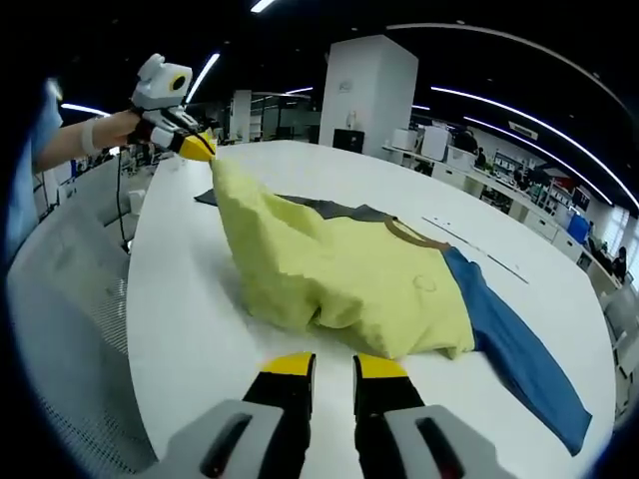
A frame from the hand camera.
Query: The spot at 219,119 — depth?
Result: 403.5 cm.
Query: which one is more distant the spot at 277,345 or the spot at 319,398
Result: The spot at 277,345.
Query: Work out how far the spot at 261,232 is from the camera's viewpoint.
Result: 17.3 cm.
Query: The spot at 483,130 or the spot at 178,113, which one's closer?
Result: The spot at 178,113.
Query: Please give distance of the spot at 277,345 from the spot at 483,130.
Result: 629.3 cm.
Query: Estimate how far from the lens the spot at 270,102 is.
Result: 438.9 cm.
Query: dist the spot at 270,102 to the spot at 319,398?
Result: 618.9 cm.
